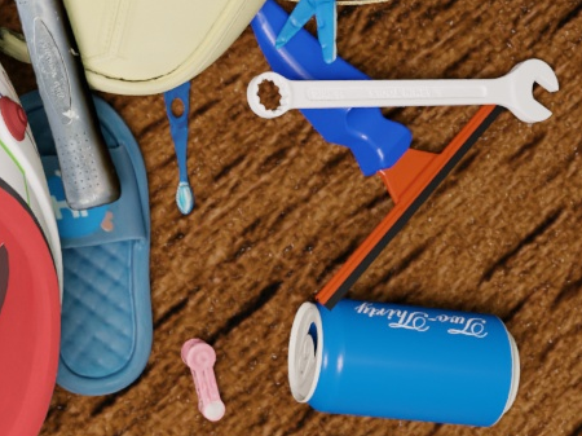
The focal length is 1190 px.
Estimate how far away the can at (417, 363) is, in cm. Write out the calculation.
Opposite edges: (288, 351), (519, 371)
Real size ≈ 16.3 cm
Size in pixels = √((519 - 288)² + (371 - 351)²) = 232 px
Distance from the camera = focal length × real size / size in pixels = 1190 × 16.3 / 232 = 83.6 cm
